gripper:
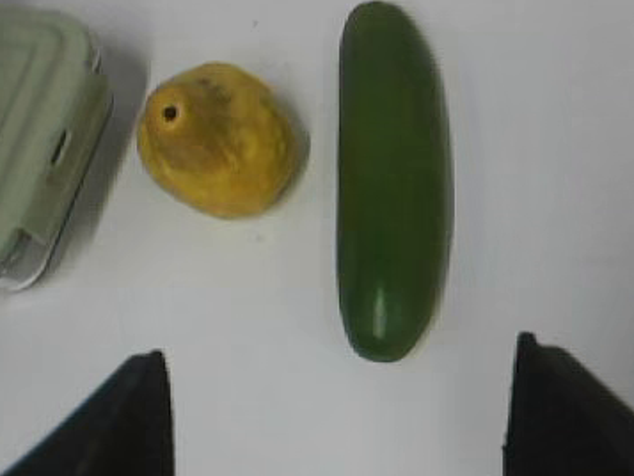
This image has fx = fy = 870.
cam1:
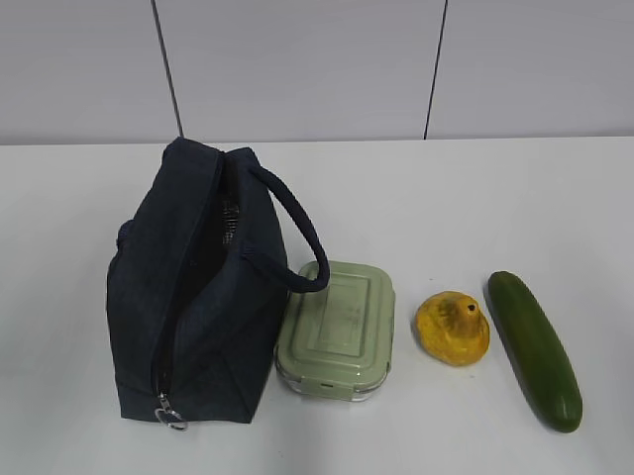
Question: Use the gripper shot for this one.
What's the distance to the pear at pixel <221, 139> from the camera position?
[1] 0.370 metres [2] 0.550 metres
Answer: 1

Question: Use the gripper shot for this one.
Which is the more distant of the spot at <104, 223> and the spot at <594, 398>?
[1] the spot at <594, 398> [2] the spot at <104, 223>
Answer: 2

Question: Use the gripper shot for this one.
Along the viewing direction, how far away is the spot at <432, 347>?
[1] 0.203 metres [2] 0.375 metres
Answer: 2

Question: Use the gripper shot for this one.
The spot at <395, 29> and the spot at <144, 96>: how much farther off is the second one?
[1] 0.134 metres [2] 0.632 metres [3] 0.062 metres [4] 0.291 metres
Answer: 3

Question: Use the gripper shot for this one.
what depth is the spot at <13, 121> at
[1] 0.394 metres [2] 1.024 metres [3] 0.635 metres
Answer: 1

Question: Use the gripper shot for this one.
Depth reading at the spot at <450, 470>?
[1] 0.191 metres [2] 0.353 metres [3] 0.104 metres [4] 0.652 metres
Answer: 2

